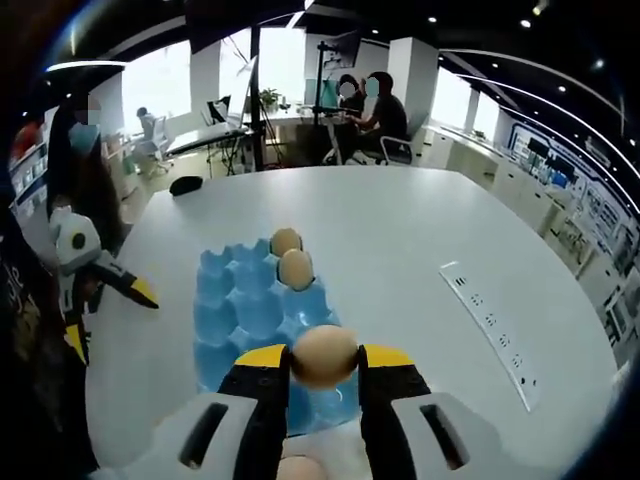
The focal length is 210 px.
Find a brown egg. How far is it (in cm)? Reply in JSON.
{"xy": [294, 265], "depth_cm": 23.0}
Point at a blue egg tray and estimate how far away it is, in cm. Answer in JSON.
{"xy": [245, 310], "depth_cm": 19.5}
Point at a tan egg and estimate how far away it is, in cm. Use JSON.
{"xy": [325, 352], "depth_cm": 10.1}
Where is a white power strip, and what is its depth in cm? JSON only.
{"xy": [496, 325], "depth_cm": 22.1}
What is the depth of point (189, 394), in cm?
14.4
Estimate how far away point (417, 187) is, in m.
0.554
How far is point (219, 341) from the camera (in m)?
0.171
